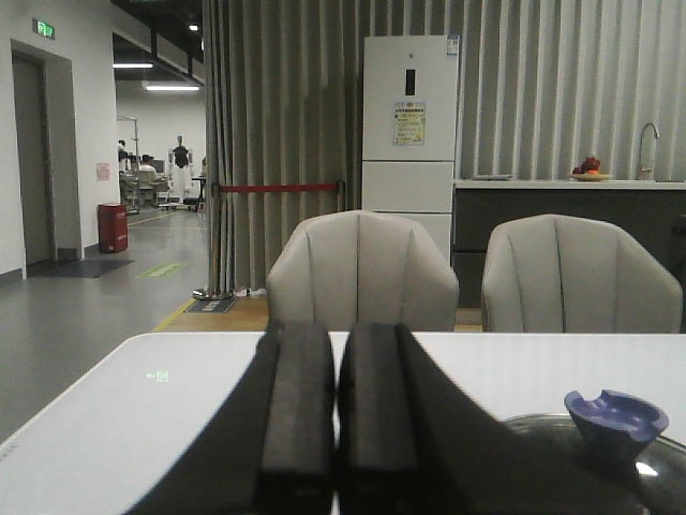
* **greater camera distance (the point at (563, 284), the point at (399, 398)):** The point at (563, 284).
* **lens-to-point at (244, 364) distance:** 763 millimeters.
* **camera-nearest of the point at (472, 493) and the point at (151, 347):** The point at (472, 493).
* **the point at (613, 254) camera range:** 1352 millimeters.
